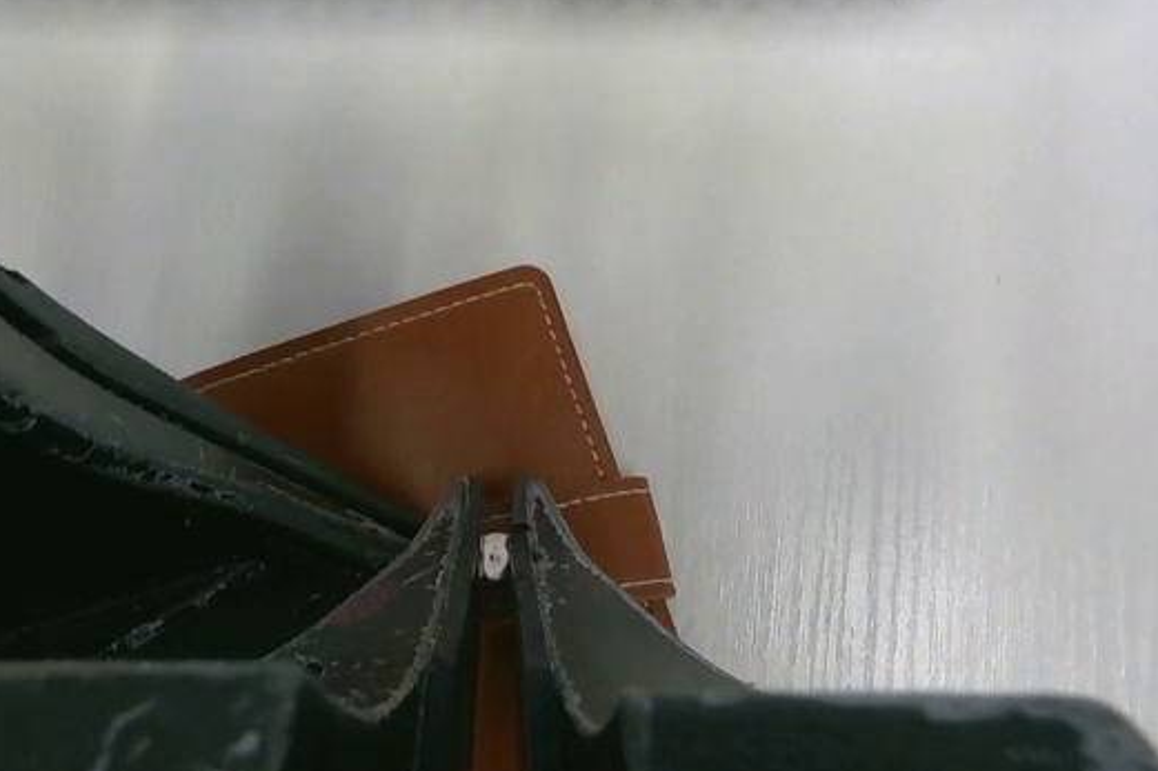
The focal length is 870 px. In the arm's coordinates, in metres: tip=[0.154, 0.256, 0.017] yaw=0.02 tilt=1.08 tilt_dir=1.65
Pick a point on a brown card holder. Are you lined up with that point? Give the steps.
Brown card holder: pixel (443, 387)
Going straight down, the gripper lands at: (505, 507)
Offset right in the image ≈ -0.012 m
Offset up in the image ≈ 0.022 m
Image right, in the arm's axes = (cos(yaw), sin(yaw)) = (cos(0.02), sin(0.02)) = (1.000, 0.020)
Image up, in the arm's axes = (-sin(yaw), cos(yaw)) = (-0.020, 1.000)
Move = offset right * image right + offset up * image up = -0.012 * (1.000, 0.020) + 0.022 * (-0.020, 1.000) = (-0.012, 0.022) m
Target = tip + move = (0.154, 0.256) + (-0.012, 0.022) = (0.142, 0.278) m
Length of the move = sqrt((-0.012)^2 + 0.022^2) = 0.025 m
Lined up (within 0.02 m)? 0.025 >= 0.02, so no
